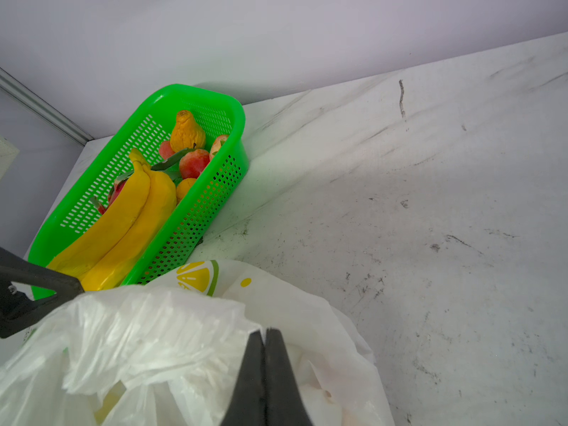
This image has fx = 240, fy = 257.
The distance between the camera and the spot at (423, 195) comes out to 0.298 m.
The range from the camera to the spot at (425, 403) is 0.225 m.
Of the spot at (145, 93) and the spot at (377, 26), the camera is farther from the spot at (145, 93).
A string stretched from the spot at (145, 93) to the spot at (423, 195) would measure 0.579 m.
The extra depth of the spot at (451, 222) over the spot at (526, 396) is 0.066 m.
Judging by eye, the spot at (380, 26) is 0.356 m from the camera.
